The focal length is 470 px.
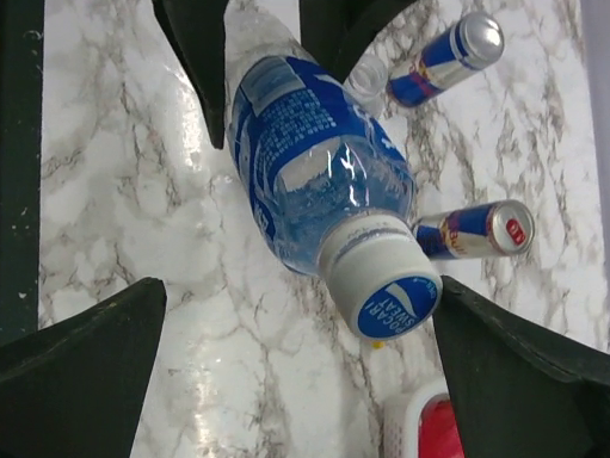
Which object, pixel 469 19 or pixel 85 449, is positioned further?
pixel 469 19

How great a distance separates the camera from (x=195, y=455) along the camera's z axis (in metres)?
0.431

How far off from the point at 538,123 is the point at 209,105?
55.6cm

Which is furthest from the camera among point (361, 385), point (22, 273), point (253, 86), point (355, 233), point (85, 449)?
point (361, 385)

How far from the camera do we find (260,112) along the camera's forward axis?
6.60 inches

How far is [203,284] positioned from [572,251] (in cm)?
50.0

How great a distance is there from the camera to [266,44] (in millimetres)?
210

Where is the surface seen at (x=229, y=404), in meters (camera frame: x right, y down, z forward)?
(-0.071, 0.167, 0.446)

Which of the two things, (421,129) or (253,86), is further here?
(421,129)

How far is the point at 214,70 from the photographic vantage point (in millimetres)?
204

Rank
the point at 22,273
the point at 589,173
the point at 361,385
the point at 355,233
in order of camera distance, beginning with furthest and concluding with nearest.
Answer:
the point at 589,173 > the point at 361,385 > the point at 22,273 > the point at 355,233

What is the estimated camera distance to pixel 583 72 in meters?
0.677

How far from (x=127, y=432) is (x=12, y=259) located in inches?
13.59

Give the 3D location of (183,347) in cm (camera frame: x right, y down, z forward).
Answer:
(-11.3, 11.0, 43.7)

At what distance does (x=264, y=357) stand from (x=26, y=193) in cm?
26.1

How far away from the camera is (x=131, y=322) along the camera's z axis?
0.125 metres

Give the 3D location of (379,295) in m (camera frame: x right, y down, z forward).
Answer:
(0.019, 0.017, 0.121)

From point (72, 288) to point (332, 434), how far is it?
28.9cm

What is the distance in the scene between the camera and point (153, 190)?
440 millimetres

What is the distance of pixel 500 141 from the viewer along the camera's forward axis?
1.981ft

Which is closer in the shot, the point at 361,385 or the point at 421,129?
the point at 361,385

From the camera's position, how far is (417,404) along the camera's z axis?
0.401 m
